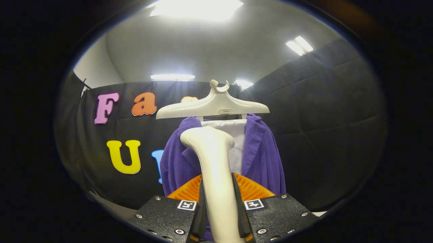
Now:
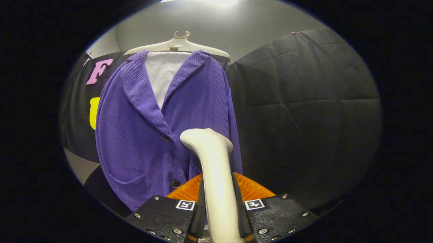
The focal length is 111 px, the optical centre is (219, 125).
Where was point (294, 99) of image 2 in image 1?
[312, 128]
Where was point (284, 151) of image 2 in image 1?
[306, 170]
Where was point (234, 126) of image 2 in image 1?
[282, 173]
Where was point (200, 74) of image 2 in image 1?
[261, 145]
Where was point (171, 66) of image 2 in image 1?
[234, 139]
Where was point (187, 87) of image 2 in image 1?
[256, 160]
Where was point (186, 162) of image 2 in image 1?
hidden
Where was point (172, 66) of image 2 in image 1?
[236, 139]
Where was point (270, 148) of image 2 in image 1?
[294, 169]
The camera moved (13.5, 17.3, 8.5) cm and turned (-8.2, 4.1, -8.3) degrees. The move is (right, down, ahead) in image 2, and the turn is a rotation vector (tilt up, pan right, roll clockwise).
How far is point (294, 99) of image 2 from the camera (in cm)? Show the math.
Match in image 1: (312, 128)
Lens distortion: too large to triangulate
Depth by eye ≈ 44.5 cm
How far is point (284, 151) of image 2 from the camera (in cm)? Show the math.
Match in image 1: (306, 170)
Lens distortion: too large to triangulate
Depth by eye ≈ 49.1 cm
